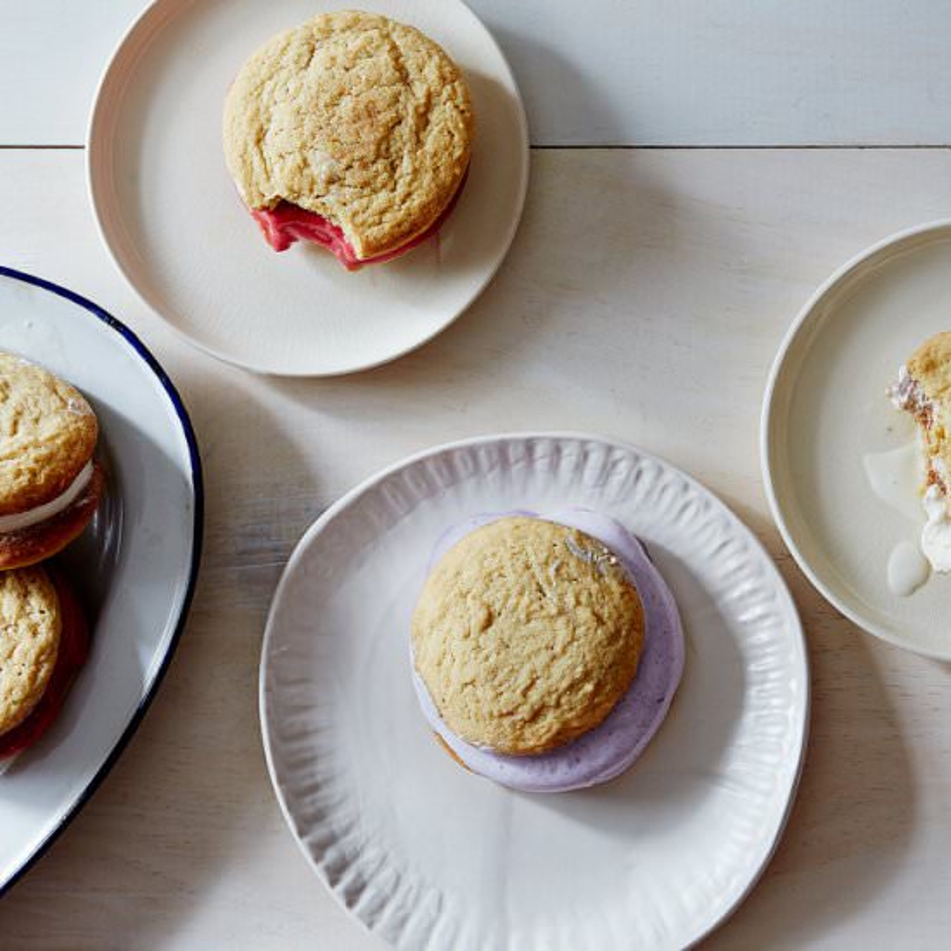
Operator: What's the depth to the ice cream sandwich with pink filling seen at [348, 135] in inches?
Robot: 21.9
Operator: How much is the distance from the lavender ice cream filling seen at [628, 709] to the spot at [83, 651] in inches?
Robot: 6.8
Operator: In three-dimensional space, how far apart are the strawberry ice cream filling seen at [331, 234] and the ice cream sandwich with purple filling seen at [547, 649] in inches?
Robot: 5.8
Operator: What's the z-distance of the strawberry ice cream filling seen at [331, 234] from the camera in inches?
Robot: 22.4
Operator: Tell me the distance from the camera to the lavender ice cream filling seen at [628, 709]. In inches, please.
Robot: 22.1
